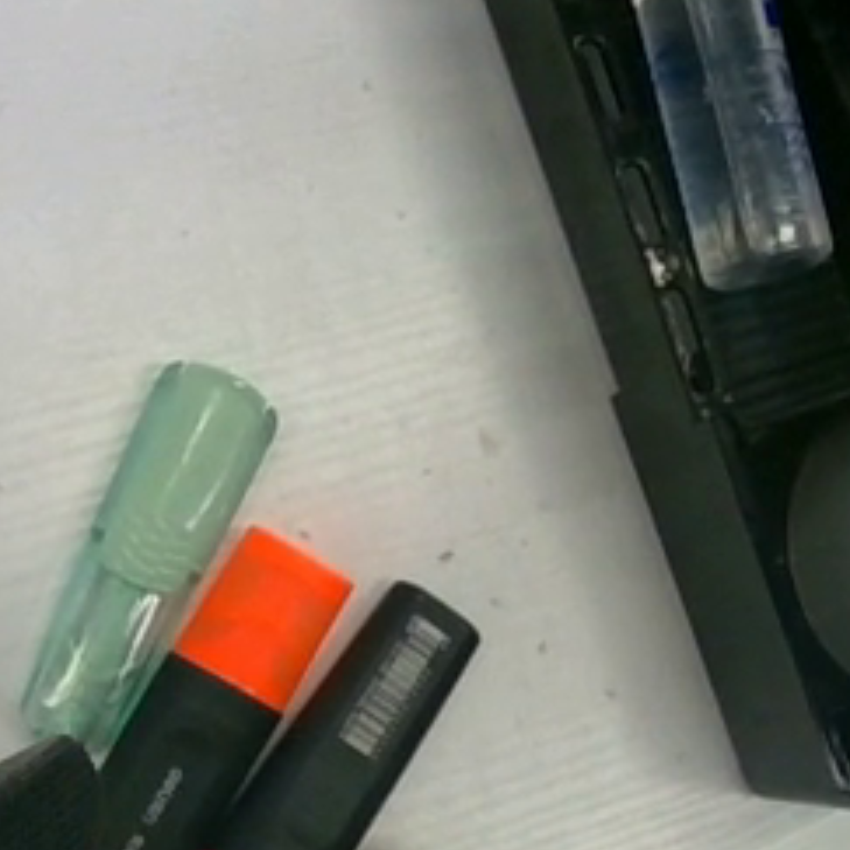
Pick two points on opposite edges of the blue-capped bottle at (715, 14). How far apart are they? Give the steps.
Real size ~ 3.2 cm
Edges: (640, 33), (772, 1)
Size in pixels = sqrt((772 - 640)**2 + (33 - 1)**2) = 136 px
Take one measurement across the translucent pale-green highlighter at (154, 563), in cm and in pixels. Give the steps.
Real size ~ 2.4 cm
Edges: (90, 534), (198, 583)
Size in pixels = sqrt((198 - 90)**2 + (583 - 534)**2) = 119 px
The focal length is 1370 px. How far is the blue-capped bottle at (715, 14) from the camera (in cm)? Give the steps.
Depth = focal length * real size / size in pixels = 1370 * 3.2 / 136 = 32.2 cm
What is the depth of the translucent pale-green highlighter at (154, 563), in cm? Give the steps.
Depth = focal length * real size / size in pixels = 1370 * 2.4 / 119 = 27.6 cm
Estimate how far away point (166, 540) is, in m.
0.283
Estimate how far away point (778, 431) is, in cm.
33.6
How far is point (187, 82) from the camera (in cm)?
30.2
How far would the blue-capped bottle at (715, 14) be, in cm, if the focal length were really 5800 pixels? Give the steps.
Depth = focal length * real size / size in pixels = 5800 * 3.2 / 136 = 136.5 cm
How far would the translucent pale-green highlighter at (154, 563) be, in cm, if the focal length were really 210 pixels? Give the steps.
Depth = focal length * real size / size in pixels = 210 * 2.4 / 119 = 4.2 cm
